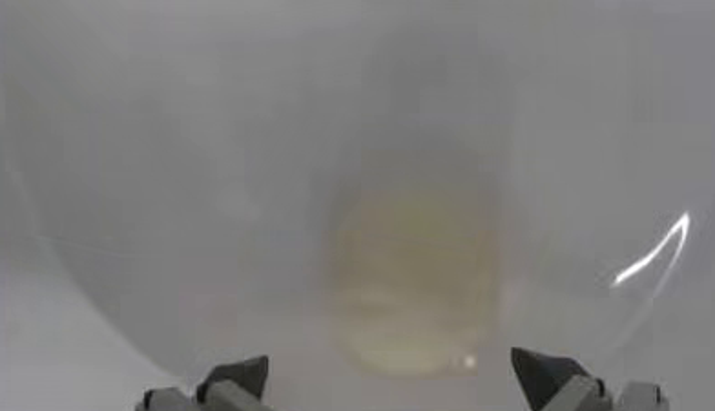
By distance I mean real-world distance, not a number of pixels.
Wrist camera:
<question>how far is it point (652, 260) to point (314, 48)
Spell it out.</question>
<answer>twenty centimetres</answer>
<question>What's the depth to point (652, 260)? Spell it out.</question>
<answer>thirty centimetres</answer>
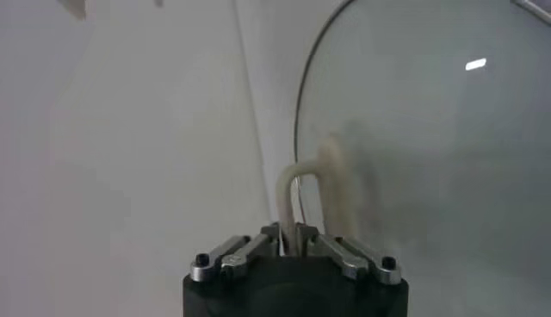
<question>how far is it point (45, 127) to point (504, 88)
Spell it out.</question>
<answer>fifty-nine centimetres</answer>
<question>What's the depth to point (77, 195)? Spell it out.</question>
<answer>forty-eight centimetres</answer>
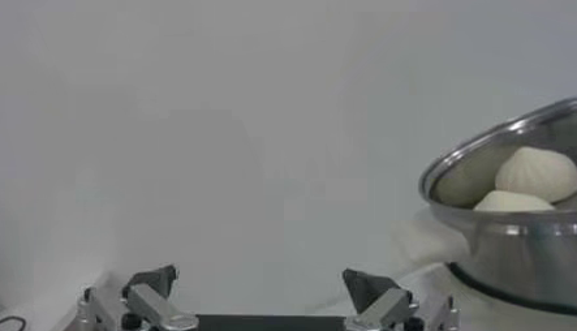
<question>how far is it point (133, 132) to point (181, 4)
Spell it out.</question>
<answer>twenty-two centimetres</answer>
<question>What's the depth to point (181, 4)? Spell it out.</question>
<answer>sixty-seven centimetres</answer>
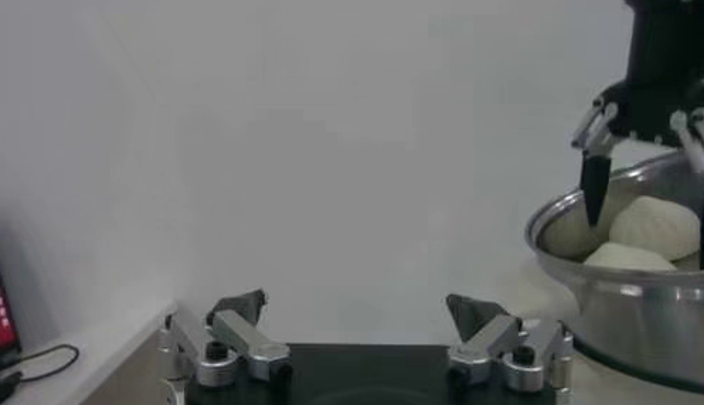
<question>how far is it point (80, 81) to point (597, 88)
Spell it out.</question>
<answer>seventy-six centimetres</answer>
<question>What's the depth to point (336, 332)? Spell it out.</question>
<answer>seventy-two centimetres</answer>
